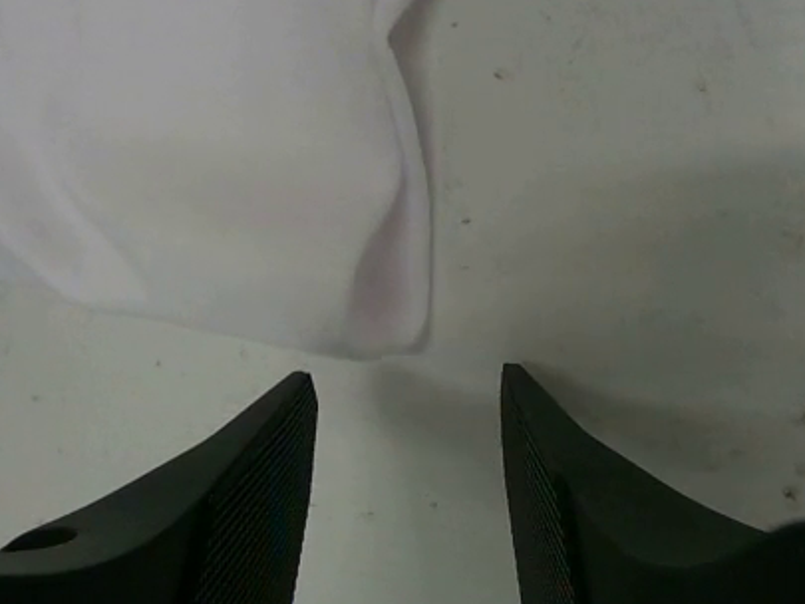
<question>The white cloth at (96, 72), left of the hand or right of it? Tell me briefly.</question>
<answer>Left, that's it.</answer>
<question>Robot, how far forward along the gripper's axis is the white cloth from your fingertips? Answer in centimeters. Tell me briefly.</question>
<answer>About 9.4 cm along the axis.</answer>
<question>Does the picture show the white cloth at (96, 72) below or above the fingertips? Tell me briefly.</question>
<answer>In the picture, the white cloth at (96, 72) is above the fingertips.</answer>
